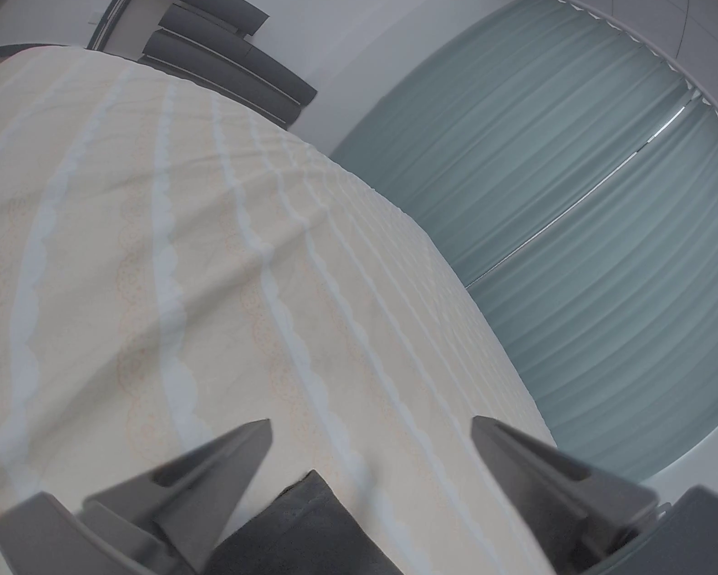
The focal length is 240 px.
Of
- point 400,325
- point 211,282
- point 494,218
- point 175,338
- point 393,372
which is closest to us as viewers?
point 175,338

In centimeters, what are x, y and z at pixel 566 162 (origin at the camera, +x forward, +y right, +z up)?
(99.0, 117.9, 74.9)

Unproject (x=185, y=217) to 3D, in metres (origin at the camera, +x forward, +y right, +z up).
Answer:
(0.145, -0.123, 0.052)

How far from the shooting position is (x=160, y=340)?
0.091 m

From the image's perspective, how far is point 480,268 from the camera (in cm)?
128.6

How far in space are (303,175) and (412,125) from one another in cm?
167.6

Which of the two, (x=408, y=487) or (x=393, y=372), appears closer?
(x=408, y=487)

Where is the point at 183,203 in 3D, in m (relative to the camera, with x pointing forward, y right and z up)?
(0.149, -0.131, 0.064)

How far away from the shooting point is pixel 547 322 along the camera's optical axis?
105.1 cm

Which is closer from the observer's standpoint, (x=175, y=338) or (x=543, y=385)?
(x=175, y=338)

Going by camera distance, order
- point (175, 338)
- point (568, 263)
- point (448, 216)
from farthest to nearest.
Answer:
point (448, 216)
point (568, 263)
point (175, 338)

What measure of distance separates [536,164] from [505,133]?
11.59 inches

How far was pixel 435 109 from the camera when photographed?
1.473 m

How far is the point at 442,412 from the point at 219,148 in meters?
0.390

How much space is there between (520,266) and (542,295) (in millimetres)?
205

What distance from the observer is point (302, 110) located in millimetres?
1628

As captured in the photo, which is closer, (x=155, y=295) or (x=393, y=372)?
(x=155, y=295)

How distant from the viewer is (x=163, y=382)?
0.270 feet

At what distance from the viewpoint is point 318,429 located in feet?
0.407

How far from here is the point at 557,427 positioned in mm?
934

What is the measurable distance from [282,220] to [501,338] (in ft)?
4.429

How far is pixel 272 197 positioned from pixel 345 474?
0.267m

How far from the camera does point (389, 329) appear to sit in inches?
10.33
